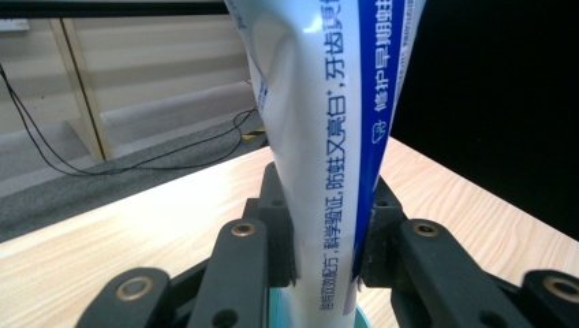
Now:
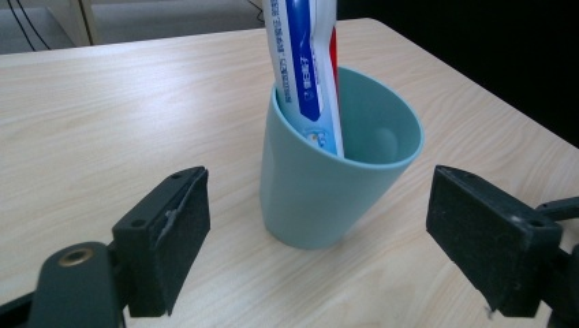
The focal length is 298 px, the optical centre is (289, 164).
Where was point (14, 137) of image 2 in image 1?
out of view
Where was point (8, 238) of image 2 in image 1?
out of view
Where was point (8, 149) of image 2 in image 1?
out of view
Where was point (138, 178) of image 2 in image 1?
out of view
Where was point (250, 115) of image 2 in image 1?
hidden
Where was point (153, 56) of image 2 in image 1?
[135, 216]
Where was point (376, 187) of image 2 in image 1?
out of view
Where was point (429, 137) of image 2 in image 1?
hidden
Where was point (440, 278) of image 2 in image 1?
out of view
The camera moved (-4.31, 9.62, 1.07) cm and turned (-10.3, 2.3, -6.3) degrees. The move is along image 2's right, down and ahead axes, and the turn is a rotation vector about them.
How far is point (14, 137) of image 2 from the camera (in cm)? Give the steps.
Same point in image 1: out of view, so can't triangulate
Depth by eye ≈ 21.7 cm
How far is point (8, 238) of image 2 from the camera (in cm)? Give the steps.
Same point in image 1: out of view, so can't triangulate
Depth by eye ≈ 17.3 cm
